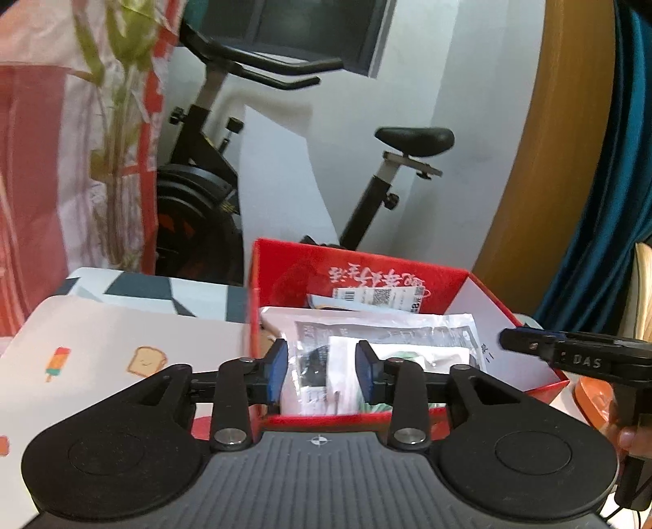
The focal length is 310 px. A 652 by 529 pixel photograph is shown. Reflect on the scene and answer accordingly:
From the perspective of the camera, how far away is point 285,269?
35.1 centimetres

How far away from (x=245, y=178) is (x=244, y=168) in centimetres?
2.9

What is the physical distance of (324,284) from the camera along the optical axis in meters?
0.37

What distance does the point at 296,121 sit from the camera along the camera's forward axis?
39.71 inches

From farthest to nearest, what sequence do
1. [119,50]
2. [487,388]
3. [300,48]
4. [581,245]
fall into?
[300,48], [581,245], [119,50], [487,388]

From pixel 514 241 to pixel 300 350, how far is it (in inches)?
27.30

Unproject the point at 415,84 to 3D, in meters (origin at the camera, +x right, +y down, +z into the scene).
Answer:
(0.373, -0.745, 0.991)

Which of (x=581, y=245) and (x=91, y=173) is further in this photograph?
(x=581, y=245)

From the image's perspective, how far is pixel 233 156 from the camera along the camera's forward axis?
0.82 m

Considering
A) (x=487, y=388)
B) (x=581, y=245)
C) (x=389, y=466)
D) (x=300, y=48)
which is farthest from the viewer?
(x=300, y=48)

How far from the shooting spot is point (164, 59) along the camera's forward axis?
49.6 centimetres

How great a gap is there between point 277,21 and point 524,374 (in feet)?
4.48

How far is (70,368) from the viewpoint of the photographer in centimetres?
24.0

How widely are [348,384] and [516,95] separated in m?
0.87

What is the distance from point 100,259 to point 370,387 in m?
0.58

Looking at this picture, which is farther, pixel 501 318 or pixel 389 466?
pixel 501 318

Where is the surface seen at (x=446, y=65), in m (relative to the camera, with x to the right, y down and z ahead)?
(0.510, -0.849, 0.947)

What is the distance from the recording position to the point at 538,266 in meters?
0.74

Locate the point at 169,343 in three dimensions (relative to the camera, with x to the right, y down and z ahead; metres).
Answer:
(-0.181, 0.083, 0.326)

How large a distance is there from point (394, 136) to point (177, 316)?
0.76m

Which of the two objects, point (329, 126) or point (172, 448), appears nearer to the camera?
point (172, 448)

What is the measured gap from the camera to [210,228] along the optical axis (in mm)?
851

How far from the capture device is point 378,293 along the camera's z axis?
39.0 cm
